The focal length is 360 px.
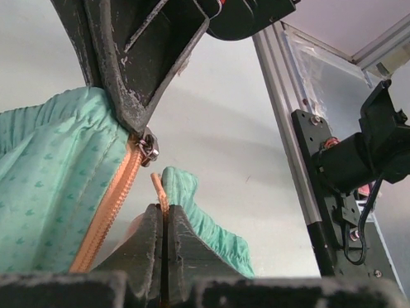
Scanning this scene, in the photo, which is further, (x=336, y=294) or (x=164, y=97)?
(x=164, y=97)

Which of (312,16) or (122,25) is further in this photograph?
(312,16)

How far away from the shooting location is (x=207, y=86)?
0.44 m

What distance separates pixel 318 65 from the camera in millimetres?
653

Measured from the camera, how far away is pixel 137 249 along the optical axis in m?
0.09

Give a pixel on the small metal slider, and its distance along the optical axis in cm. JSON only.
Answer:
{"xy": [147, 145], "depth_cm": 14.3}

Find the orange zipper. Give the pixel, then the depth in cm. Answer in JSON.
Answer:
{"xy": [107, 209], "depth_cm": 12.3}

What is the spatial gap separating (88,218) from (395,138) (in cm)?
34.8

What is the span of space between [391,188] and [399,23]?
33.8 cm

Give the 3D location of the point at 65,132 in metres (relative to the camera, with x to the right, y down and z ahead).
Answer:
(-0.051, -0.008, 0.125)

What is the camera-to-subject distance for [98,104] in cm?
13.3

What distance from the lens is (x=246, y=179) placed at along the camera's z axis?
0.40 metres

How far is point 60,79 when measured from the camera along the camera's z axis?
0.32m

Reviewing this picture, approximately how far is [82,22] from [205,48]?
35.4cm

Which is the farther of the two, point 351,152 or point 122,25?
point 351,152

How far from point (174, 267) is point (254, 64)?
49.1cm

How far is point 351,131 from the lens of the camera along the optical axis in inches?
23.89

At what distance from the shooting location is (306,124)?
1.690 feet

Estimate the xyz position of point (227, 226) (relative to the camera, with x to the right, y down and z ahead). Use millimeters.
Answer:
(22, 72, 355)
